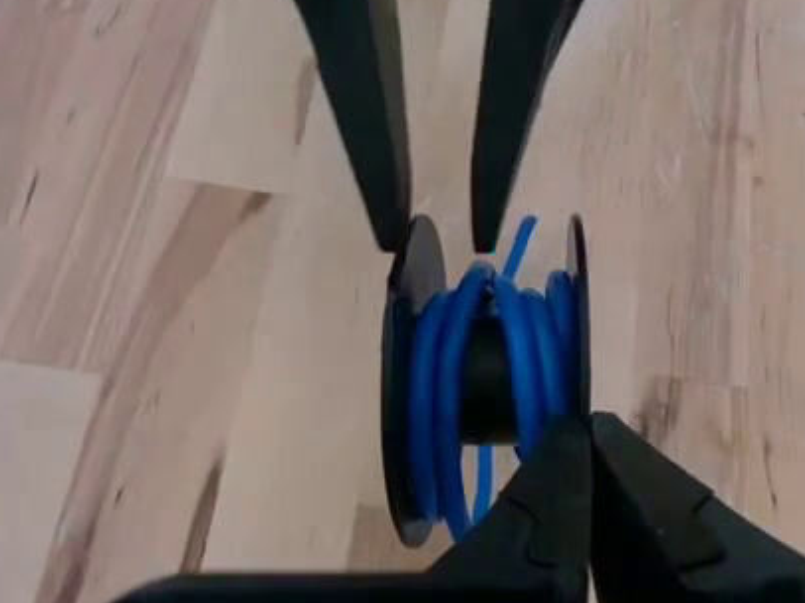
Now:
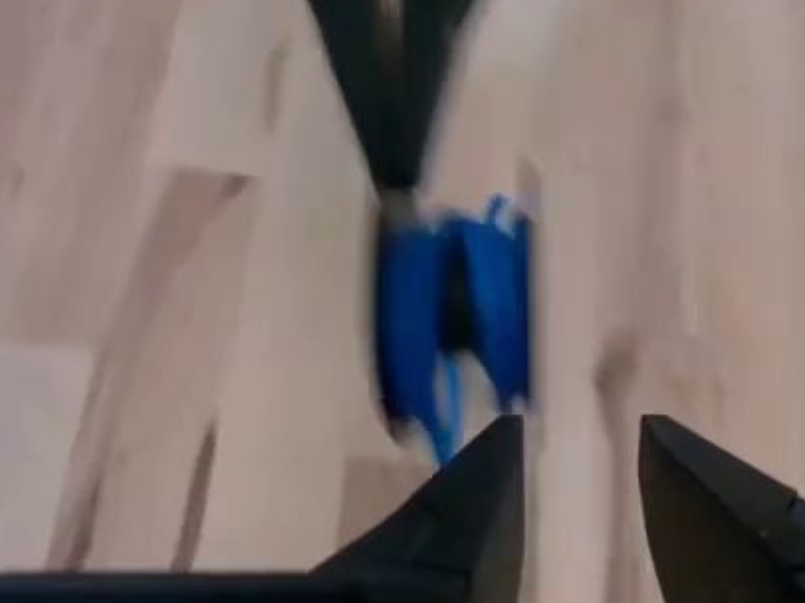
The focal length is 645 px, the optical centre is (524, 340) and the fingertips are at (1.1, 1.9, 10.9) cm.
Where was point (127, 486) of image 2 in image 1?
[125, 526]
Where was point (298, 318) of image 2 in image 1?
[314, 350]
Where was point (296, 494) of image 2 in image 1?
[302, 541]
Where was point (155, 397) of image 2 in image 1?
[160, 430]
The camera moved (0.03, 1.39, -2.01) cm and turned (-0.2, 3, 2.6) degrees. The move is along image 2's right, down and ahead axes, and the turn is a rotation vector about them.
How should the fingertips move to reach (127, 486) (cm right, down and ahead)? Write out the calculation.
Same point in image 1: (125, 526)
Lens distortion: small
Corrected for the turn = (125, 526) rotated by (0.2, -3, -2.6) degrees = (86, 549)
Parallax in y = 549 − 486 = 63 px
Pixels from centre = 549 − 340 = 209 px
Depth = (focal length × move down − pixels from centre × move ahead) / parallax = (645 × 1.39 − 209 × (-2.01)) / 63 = (896.55 − (-420.09)) / 63 = 1316.64 / 63 = 20.9 cm
Right of the camera ≈ -13.0 cm
Down from the camera ≈ 4.8 cm
Offset = (right, down, depth) − fingertips = (-13.0, 4.8, 20.9) − (1.1, 1.9, 10.9) = (-14.1, 2.9, 10.0) cm
Would the fingertips close on that exact spot? no
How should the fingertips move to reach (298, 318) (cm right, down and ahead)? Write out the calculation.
Same point in image 1: (314, 350)
Lens distortion: small
Corrected for the turn = (314, 350) rotated by (0.2, -3, -2.6) degrees = (277, 358)
Parallax in y = 358 − 318 = 40 px
Pixels from centre = 358 − 340 = 18 px
Depth = (focal length × move down − pixels from centre × move ahead) / parallax = (645 × 1.39 − 18 × (-2.01)) / 40 = (896.55 − (-36.18)) / 40 = 932.73 / 40 = 23.3 cm
Right of the camera = (x − centre x) × depth / focal length = (298 − 524) × 23.3 / 645 = -8.2 cm
Down from the camera = (y − centre y) × depth / focal length = (318 − 340) × 23.3 / 645 = -0.8 cm
Offset = (right, down, depth) − fingertips = (-8.2, -0.8, 23.3) − (1.1, 1.9, 10.9) = (-9.3, -2.7, 12.4) cm
Would the fingertips close on that exact spot? no
